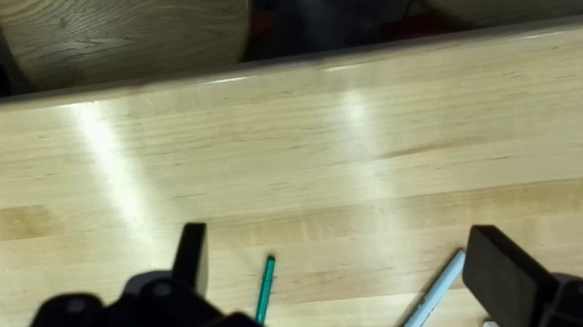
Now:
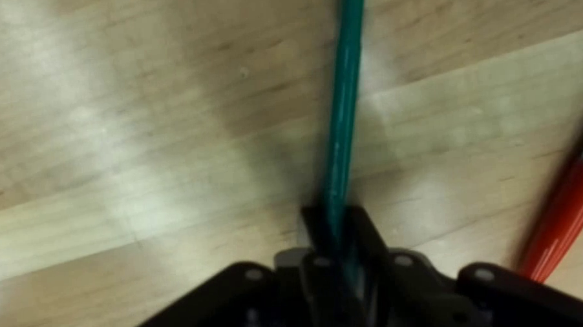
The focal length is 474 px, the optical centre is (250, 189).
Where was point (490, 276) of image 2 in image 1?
on the gripper
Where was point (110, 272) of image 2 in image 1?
out of view
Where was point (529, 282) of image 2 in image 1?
on the gripper
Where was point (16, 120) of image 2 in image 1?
hidden
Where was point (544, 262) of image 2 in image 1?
out of view
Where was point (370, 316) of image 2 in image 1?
on the gripper
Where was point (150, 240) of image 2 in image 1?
out of view
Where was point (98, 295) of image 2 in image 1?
out of view
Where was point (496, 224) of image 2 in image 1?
out of view
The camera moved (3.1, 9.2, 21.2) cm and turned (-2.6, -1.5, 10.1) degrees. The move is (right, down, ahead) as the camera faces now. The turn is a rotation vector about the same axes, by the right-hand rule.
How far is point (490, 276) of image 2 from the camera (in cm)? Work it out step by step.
Match in image 1: it moves with the camera, so can't triangulate
Depth by eye ≈ 11.8 cm
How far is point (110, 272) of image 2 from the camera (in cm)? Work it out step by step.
Match in image 1: out of view, so can't triangulate
Depth by eye ≈ 17.9 cm
